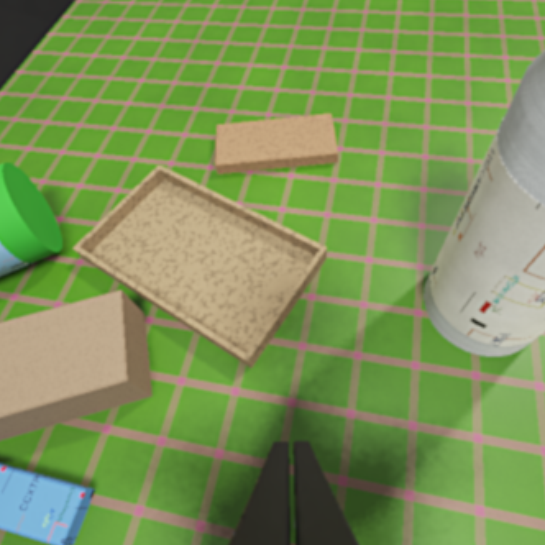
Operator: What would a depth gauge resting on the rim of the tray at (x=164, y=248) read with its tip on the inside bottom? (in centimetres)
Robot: about 0.9 cm
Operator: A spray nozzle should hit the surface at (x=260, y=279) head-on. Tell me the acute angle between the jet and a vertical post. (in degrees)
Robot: about 0°
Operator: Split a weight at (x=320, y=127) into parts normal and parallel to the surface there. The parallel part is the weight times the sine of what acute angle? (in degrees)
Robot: about 0°
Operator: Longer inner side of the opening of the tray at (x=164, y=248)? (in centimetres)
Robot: about 11.6 cm
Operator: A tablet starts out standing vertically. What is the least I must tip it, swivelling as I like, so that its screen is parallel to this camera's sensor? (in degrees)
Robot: about 60°
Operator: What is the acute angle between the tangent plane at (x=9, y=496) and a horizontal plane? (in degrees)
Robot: about 0°
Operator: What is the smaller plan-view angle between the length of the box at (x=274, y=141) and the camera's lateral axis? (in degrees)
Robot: about 2°
